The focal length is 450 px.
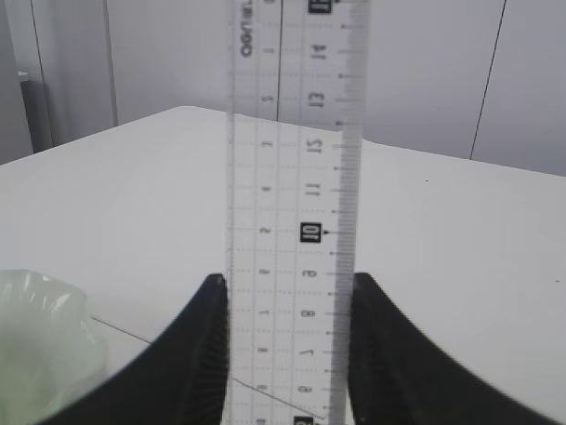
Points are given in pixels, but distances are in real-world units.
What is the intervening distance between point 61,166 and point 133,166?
104 millimetres

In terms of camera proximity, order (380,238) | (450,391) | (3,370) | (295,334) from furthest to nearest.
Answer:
(380,238)
(3,370)
(295,334)
(450,391)

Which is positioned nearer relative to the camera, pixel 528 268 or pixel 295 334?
pixel 295 334

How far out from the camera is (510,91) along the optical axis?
773 mm

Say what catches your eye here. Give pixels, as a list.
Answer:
- clear ruler (294, 172)

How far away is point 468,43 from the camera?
0.77 meters

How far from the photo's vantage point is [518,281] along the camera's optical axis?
1.473 ft

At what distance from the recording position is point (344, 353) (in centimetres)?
10.6

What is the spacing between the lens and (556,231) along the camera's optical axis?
1.774ft

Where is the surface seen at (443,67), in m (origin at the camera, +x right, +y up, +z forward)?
(0.286, 0.258, 0.799)

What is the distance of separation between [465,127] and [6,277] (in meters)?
0.75

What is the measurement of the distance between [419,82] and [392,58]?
0.07 m

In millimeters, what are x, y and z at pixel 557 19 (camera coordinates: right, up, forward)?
(433, 304, 705)

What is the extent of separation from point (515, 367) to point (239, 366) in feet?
1.03

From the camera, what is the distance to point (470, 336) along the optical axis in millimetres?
378

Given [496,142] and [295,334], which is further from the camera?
[496,142]

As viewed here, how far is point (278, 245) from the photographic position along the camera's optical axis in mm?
98

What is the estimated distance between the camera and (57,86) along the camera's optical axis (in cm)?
135.5
